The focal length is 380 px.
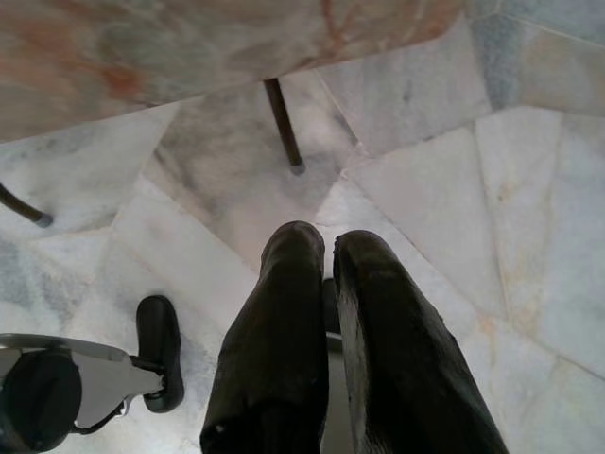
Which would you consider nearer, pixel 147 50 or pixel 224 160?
pixel 147 50

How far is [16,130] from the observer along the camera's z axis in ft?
1.337

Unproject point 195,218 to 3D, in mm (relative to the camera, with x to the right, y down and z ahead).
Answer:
(-189, -4, 671)

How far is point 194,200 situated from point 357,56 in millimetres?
387

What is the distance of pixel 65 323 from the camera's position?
2.218 feet

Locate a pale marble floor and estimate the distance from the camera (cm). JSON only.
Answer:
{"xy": [455, 190], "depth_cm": 65.4}

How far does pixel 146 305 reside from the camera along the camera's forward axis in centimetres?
64.9

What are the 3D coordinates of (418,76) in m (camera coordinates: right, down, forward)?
(0.200, -0.249, 0.661)

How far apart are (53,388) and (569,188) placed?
0.772 m

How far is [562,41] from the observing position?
64.9 centimetres

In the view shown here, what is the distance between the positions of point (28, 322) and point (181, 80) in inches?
22.50

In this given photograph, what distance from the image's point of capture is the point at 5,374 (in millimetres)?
317

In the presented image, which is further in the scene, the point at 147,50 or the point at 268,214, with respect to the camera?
the point at 268,214

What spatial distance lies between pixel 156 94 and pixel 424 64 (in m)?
0.469

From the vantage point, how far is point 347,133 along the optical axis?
0.664m

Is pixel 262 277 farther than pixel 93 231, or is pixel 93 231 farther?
pixel 93 231

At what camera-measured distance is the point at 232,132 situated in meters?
0.673

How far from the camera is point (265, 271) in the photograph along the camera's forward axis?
3.17 inches
